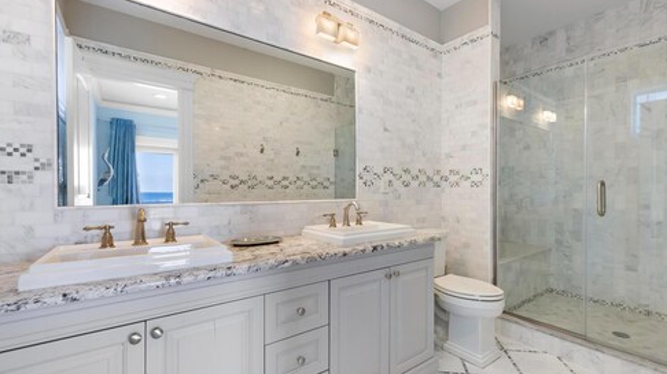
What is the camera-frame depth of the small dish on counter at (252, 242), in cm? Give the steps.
Edge pixels: (229, 243), (282, 239)
Real size across the line of sight ≈ 26.7 cm
Apparent size = sqrt((282 - 229)^2 + (243 - 239)^2) = 53 px
Focal length ≈ 310 px
Depth = focal length * real size / apparent size = 310 * 26.7 / 53 = 156.2 cm
